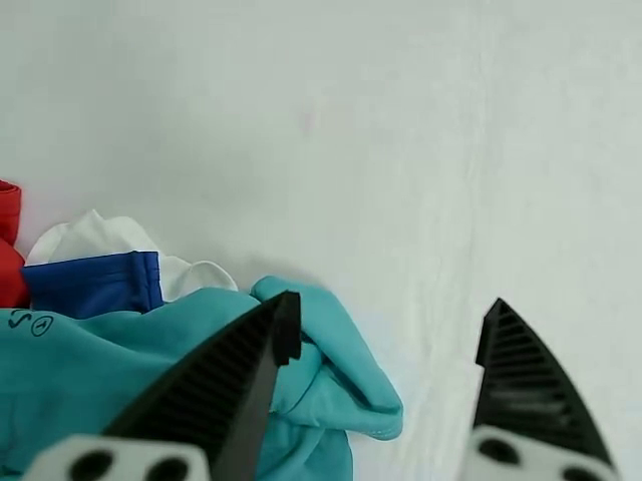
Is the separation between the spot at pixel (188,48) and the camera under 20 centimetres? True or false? False
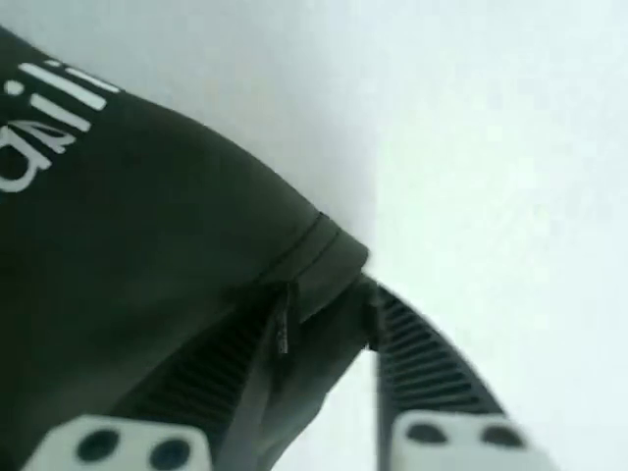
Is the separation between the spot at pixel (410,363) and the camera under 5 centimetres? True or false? False
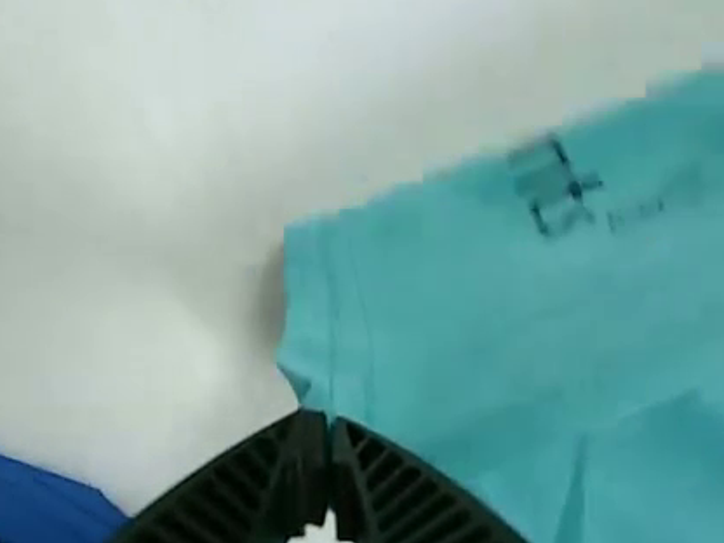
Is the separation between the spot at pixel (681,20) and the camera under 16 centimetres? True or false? False
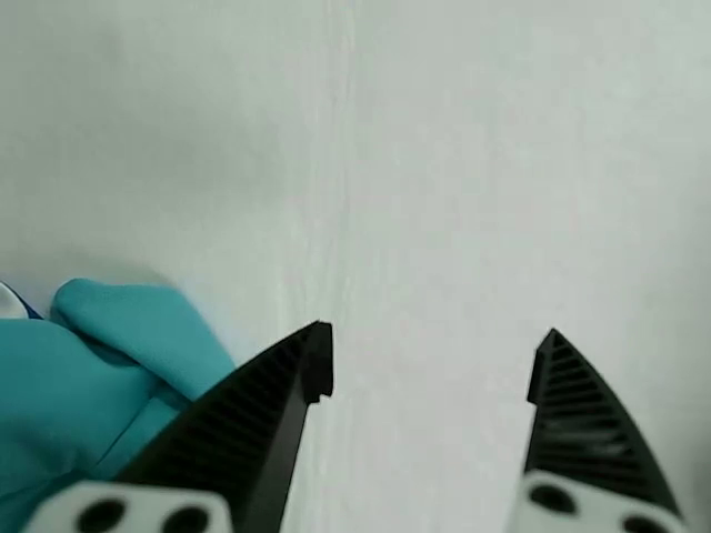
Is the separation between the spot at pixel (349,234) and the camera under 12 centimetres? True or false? False
